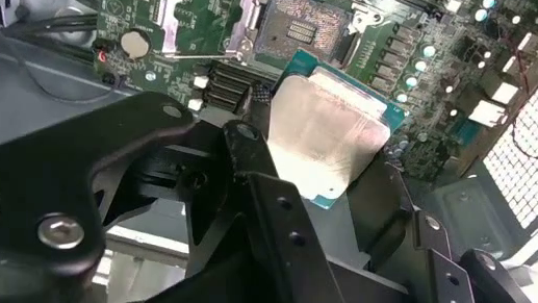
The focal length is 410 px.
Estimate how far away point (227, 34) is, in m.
0.30
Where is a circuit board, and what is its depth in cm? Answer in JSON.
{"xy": [415, 2], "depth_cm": 28.6}
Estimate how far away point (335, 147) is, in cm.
14.6
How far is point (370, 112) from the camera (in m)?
0.14
